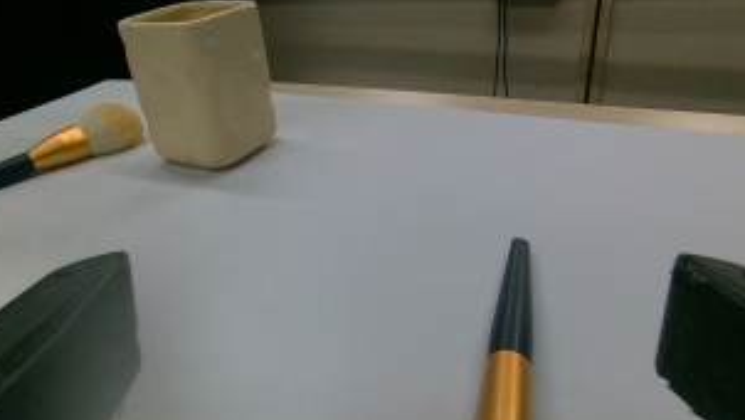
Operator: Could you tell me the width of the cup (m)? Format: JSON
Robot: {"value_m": 0.096}
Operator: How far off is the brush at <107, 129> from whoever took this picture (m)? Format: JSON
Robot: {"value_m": 0.449}
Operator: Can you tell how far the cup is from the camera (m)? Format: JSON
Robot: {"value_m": 0.353}
